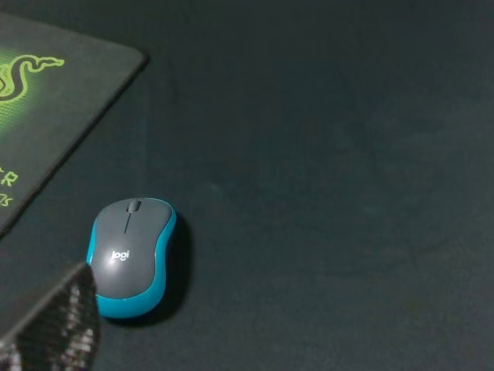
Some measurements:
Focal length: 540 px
How long is the mouse, measured along its longest visible side?
(a) 88 mm
(b) 137 mm
(c) 214 mm
Answer: a
Does the mouse fit in 40 mm of space side to side?
(a) Yes
(b) No
Answer: b
